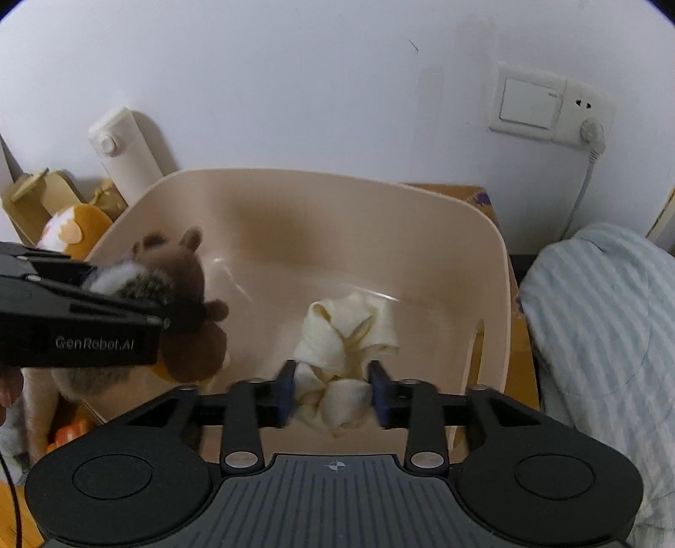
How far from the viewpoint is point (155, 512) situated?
0.121 ft

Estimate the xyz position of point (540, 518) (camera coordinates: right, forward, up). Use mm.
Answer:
(33, 36, -38)

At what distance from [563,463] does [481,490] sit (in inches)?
0.83

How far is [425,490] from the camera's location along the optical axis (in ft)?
0.16

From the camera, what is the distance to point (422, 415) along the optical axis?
0.250ft

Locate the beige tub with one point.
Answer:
(485,261)

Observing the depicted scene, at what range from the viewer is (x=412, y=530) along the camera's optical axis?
0.04 m

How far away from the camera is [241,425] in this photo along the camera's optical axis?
0.07 meters

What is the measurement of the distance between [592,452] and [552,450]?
1.1 cm

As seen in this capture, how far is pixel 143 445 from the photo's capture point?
0.176 feet

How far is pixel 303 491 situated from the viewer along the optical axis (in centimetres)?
4.9

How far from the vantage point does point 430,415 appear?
0.250ft

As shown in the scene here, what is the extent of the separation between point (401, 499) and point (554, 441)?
0.04 meters

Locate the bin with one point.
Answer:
[485, 236]

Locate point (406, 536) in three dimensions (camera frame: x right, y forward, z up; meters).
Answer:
(0.009, 0.038, -0.038)

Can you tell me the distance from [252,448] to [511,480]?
0.05 m

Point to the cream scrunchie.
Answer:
(346, 337)
